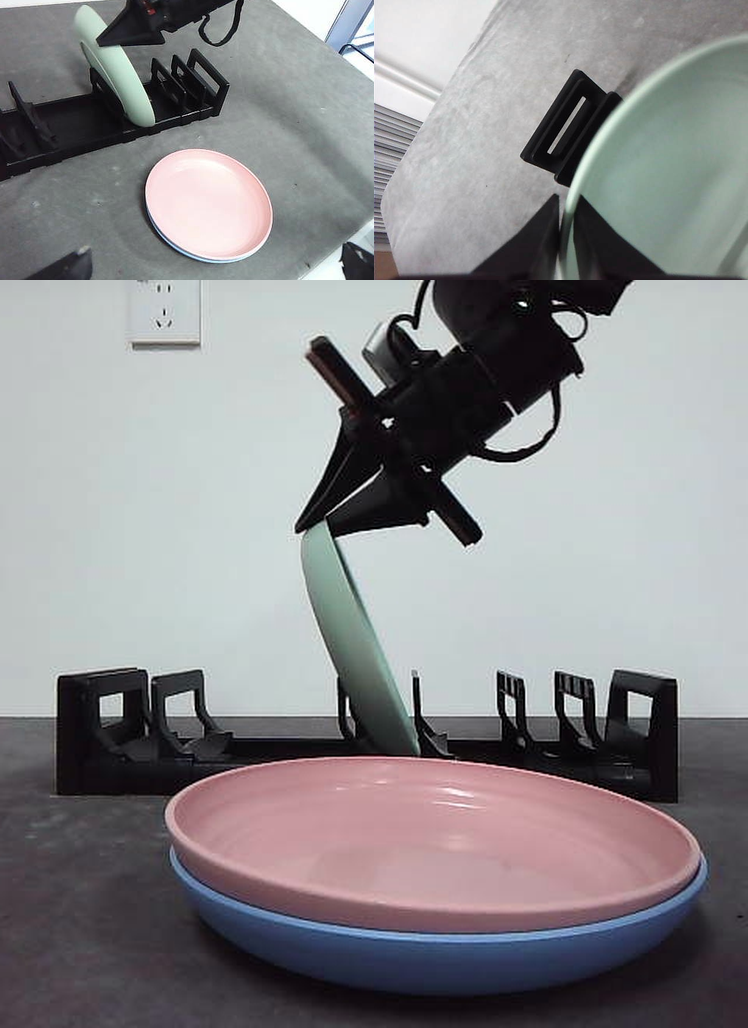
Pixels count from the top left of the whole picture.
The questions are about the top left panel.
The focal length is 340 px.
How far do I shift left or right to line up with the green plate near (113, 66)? left by 13.9 centimeters
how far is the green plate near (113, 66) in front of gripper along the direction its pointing approx. 37.4 centimeters
